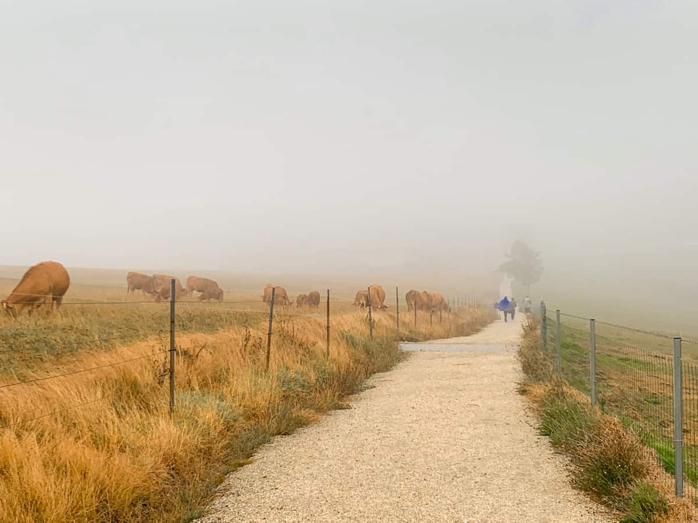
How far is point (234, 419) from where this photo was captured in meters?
7.39

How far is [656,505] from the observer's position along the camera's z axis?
4.53 metres

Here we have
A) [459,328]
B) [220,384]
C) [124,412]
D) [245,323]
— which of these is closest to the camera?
[124,412]

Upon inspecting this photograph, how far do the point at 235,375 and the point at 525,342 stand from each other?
1153 cm

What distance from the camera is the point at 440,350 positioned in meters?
19.0

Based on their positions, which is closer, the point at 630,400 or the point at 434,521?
the point at 434,521

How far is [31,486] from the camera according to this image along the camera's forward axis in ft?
14.2

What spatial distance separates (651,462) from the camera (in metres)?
5.61

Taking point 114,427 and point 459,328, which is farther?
point 459,328

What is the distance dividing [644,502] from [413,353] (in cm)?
1339

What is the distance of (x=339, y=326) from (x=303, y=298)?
20287 mm

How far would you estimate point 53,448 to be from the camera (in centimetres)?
512

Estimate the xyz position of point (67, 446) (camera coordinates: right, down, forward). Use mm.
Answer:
(-2720, 1792, 5078)

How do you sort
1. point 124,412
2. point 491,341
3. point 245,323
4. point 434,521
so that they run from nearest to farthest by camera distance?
point 434,521 < point 124,412 < point 245,323 < point 491,341

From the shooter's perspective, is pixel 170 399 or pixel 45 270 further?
pixel 45 270

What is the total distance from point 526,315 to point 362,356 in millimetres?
32974

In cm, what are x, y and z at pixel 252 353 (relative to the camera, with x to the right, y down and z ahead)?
(-206, 196, 1123)

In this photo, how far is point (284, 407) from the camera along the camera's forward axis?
322 inches

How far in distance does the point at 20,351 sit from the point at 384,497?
29.6 ft

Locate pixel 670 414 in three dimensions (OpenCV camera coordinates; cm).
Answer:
(684, 324, 1115)

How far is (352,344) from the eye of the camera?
1531 cm

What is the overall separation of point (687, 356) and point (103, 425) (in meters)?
26.2

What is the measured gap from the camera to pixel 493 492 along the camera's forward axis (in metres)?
5.35
